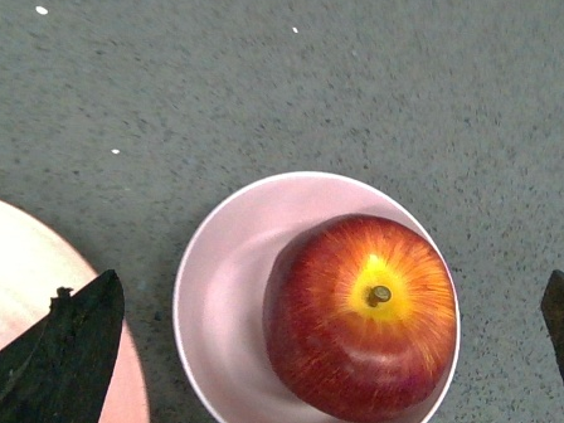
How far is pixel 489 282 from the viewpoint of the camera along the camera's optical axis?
0.283 metres

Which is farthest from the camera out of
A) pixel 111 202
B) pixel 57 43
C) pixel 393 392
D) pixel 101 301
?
pixel 57 43

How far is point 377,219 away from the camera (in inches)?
8.18

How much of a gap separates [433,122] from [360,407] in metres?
0.204

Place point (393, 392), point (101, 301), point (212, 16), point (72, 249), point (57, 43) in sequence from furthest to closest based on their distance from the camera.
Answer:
point (212, 16), point (57, 43), point (72, 249), point (393, 392), point (101, 301)

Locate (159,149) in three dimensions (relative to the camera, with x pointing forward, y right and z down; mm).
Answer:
(277, -68, -35)

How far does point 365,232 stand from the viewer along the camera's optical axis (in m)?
0.199

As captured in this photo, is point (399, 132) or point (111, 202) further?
point (399, 132)

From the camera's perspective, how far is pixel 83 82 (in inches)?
11.23

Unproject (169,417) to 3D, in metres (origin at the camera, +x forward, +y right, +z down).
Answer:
(0.222, -0.049, 0.090)

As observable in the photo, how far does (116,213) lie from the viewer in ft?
0.839

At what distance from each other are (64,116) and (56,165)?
1.24 inches

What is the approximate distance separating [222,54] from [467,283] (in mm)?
201

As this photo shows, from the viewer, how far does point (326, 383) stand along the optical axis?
182mm

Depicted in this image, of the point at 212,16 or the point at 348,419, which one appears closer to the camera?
the point at 348,419

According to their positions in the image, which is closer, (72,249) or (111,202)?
(72,249)

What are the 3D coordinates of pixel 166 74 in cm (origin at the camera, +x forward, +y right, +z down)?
(29.9, -6.9, -8.2)

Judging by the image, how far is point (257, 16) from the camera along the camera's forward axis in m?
0.334

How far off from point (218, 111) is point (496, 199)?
17.7cm

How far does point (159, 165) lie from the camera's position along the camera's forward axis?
0.895 ft

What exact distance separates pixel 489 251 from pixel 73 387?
0.260 m

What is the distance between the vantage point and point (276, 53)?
1.063 feet

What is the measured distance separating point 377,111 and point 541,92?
0.132 metres
